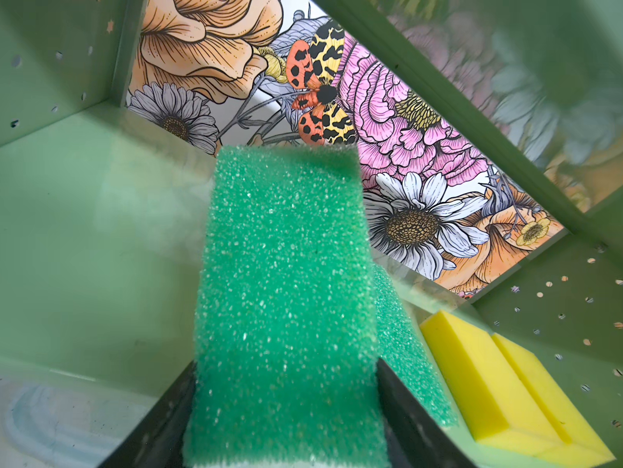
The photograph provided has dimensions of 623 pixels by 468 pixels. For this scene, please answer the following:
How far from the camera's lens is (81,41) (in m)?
0.141

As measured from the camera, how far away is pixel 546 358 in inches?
13.00

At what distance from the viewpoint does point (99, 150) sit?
0.511 feet

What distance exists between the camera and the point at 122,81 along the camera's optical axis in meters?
0.191

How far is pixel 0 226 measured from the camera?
0.095 meters

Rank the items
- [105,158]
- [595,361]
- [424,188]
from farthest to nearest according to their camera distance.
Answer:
[424,188] → [595,361] → [105,158]

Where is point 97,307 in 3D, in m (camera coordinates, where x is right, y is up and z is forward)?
(-0.087, -0.028, 0.099)

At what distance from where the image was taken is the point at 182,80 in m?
0.345

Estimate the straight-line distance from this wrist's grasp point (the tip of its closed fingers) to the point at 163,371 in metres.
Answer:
0.049

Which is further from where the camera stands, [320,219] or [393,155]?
[393,155]

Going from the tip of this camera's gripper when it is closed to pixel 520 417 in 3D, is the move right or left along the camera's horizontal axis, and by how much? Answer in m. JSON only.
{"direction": "right", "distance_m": 0.150}

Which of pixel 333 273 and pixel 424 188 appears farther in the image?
pixel 424 188

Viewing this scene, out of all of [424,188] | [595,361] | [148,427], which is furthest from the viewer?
[424,188]

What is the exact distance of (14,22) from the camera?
0.097m

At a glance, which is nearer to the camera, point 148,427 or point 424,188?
point 148,427

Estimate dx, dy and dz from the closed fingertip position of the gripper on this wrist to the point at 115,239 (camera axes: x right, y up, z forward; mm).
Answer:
(-89, 45, 28)

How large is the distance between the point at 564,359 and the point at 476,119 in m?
0.269

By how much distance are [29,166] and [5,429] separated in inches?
5.73

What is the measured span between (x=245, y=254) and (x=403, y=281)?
26.0cm

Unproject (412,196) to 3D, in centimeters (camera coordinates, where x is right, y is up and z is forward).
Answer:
(17.9, 6.4, 49.2)

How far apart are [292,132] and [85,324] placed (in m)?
0.361

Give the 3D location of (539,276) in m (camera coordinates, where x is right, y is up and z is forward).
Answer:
(0.286, -0.050, 0.363)

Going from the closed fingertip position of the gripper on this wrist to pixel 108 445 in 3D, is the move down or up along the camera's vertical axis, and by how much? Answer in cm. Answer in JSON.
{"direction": "down", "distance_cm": 8.2}

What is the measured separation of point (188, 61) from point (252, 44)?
3.50 inches

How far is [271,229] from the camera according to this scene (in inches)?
3.88

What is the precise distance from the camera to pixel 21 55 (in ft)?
0.352

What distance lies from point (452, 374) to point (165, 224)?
236mm
